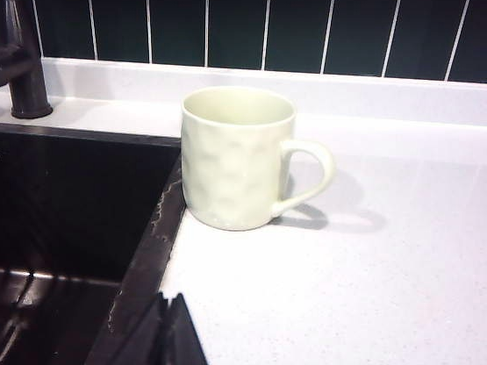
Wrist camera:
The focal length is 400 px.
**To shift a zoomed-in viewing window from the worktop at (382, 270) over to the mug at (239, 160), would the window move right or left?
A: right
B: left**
B

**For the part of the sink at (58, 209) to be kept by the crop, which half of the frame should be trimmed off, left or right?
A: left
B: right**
B

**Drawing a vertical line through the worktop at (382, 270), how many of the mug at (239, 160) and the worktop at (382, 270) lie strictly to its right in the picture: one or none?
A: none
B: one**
A

